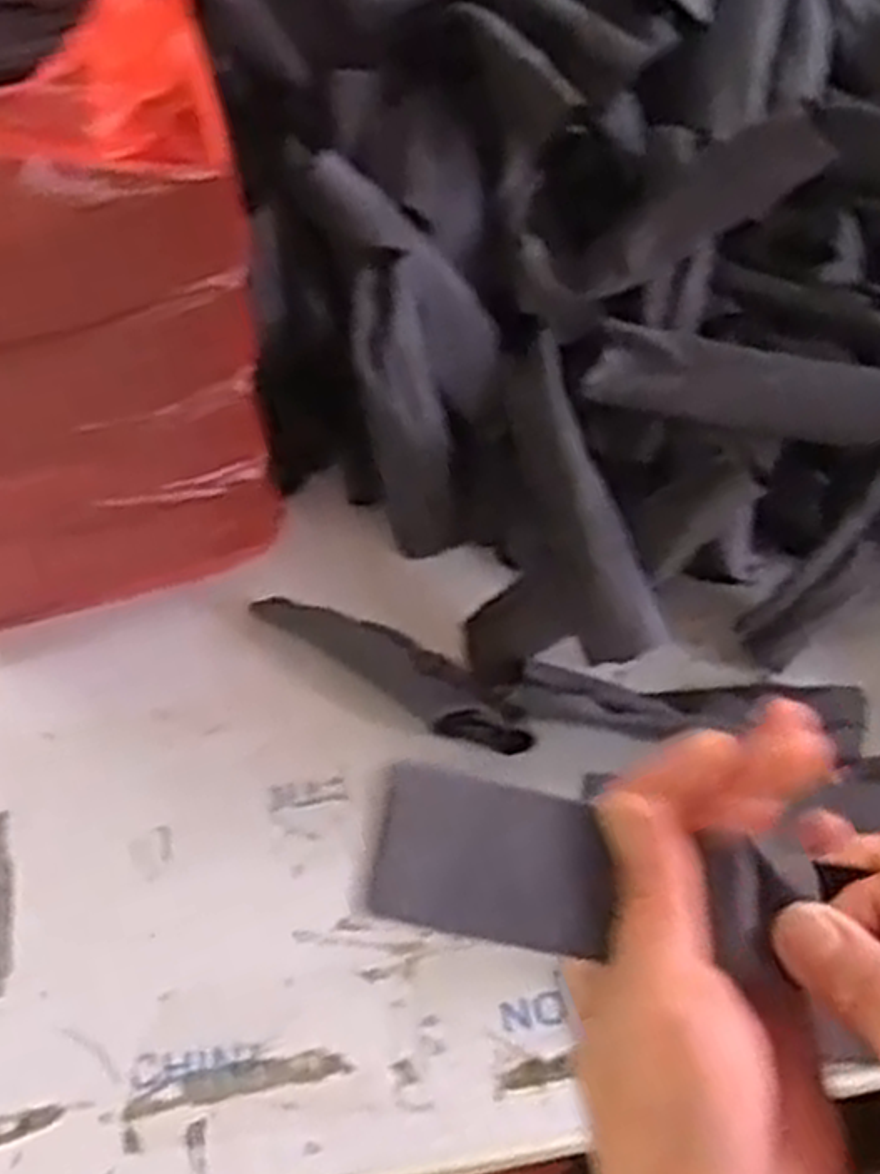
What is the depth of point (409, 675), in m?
0.584
